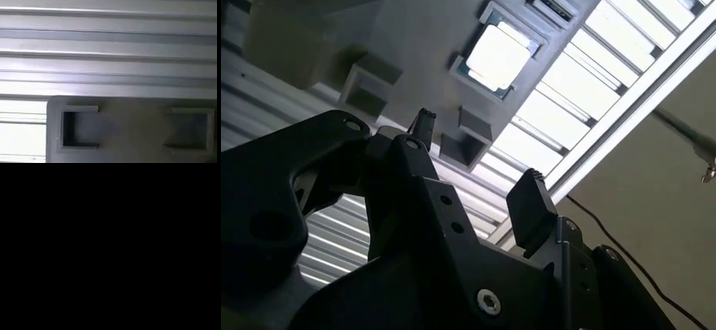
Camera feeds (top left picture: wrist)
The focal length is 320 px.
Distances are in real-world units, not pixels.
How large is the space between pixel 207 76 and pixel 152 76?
0.052m

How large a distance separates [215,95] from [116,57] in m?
0.098

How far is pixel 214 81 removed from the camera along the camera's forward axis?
0.309 metres

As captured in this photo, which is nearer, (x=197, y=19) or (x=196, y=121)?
(x=196, y=121)

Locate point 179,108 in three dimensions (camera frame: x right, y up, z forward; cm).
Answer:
(5.9, -2.2, 27.1)

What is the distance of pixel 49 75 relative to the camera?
30.3 centimetres

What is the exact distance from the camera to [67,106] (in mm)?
259

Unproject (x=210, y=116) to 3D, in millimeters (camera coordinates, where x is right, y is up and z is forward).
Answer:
(81, -28, 260)

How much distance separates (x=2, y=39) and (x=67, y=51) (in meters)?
0.062

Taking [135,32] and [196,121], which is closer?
[196,121]

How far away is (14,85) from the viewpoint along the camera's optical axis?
30.1 centimetres

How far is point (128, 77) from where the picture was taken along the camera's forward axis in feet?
1.004

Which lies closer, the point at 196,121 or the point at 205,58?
the point at 196,121

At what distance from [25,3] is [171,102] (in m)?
0.164

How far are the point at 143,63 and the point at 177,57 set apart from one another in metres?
0.032

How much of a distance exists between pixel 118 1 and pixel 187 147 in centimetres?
14.8

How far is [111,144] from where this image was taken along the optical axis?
29.2cm

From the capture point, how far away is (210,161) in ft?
0.966

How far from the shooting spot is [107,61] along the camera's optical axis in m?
0.307

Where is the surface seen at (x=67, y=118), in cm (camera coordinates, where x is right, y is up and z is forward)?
(-3.5, -3.2, 27.4)

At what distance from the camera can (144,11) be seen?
31.3cm
